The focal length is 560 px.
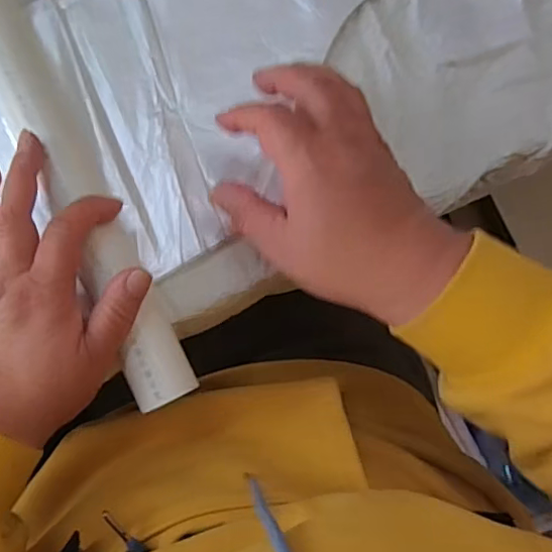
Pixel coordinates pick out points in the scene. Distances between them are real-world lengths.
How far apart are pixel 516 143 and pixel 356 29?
130mm

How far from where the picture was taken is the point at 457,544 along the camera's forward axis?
23.2 centimetres

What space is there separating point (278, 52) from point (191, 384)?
0.755 ft

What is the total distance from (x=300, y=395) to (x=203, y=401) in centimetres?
6.6

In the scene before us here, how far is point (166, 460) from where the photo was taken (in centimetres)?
34.7

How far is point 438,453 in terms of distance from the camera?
41.3 cm

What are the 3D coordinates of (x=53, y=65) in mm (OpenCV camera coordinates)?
(-150, -140, 360)

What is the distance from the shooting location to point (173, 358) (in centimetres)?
32.4

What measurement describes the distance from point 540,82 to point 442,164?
83 millimetres

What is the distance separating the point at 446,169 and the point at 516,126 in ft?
0.17

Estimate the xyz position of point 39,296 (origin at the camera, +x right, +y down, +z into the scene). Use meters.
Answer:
(-0.130, 0.011, 0.287)

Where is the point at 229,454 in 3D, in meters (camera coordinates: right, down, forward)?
(-0.032, 0.112, 0.343)

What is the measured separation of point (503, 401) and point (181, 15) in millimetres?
312

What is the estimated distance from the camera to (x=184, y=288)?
1.185 feet

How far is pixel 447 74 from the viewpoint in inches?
16.42

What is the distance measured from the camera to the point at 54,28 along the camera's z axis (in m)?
0.37

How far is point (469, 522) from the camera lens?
0.836ft

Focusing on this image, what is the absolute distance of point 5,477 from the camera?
0.882 ft
